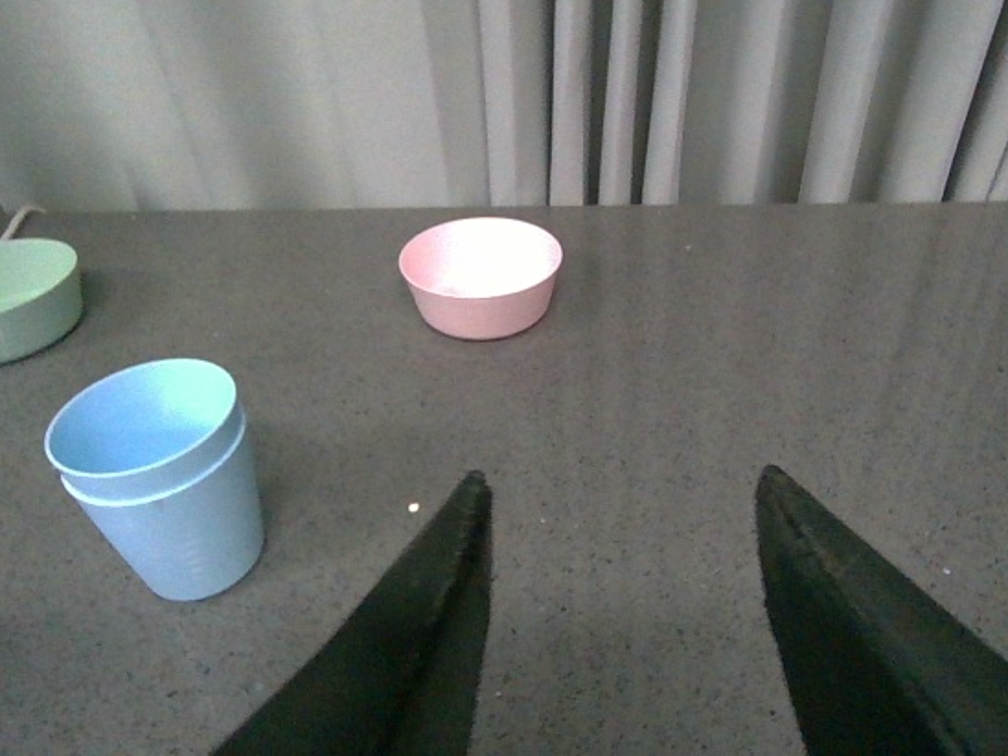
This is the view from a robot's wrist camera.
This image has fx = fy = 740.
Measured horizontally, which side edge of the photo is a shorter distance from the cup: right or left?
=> left
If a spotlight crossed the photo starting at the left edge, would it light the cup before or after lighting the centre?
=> before
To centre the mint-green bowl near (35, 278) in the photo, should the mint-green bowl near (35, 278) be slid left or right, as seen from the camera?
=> right
